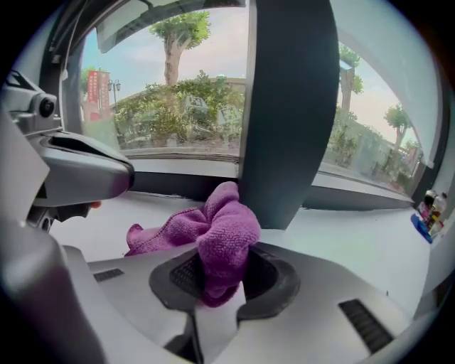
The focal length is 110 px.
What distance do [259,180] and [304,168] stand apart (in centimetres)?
4.5

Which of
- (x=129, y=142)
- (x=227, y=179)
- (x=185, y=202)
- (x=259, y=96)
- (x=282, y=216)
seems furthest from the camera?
(x=129, y=142)

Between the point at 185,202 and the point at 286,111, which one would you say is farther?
the point at 185,202

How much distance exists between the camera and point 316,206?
0.529ft

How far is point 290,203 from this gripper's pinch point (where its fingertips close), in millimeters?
84

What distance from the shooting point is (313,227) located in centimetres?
13.7

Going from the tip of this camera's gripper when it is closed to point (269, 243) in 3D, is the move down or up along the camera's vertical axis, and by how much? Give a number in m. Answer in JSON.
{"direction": "down", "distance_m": 0.022}

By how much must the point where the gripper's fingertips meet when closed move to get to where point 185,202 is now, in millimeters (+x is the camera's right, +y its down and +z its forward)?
(-64, -23, 69)

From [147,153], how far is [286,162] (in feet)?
0.980

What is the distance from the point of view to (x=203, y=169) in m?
0.171

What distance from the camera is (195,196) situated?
0.577ft

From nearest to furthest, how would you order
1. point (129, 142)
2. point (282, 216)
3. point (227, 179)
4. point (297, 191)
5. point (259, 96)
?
point (259, 96) → point (297, 191) → point (282, 216) → point (227, 179) → point (129, 142)

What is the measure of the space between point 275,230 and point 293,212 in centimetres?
3.9

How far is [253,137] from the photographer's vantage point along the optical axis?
7.9cm

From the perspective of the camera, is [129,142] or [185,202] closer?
[185,202]

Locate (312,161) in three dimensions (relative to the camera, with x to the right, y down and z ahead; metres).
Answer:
(0.078, -0.021, 0.081)

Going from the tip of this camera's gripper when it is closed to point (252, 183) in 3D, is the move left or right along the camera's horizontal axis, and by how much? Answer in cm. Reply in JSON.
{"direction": "right", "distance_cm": 3.2}

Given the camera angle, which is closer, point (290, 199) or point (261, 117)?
point (261, 117)

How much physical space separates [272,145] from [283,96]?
1.51 inches

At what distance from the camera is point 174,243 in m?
0.098

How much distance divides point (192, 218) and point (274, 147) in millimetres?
103

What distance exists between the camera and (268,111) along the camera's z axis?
0.222 feet

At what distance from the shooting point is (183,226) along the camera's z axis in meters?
0.101

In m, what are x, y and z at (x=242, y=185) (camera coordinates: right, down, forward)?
(0.015, 0.001, 0.103)

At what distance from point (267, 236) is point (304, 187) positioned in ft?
0.255

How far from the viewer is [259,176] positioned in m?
0.096

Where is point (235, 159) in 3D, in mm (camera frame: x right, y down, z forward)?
(17, -50, 209)
